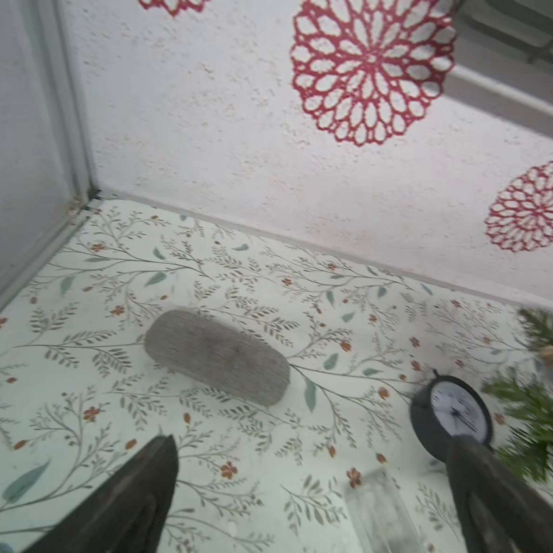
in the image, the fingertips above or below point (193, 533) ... above
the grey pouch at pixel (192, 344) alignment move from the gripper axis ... left: 134 millimetres / down: 119 millimetres
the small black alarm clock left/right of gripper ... right
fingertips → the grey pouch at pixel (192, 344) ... 266 millimetres
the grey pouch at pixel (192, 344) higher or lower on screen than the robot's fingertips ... higher
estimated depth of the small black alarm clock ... 359 millimetres
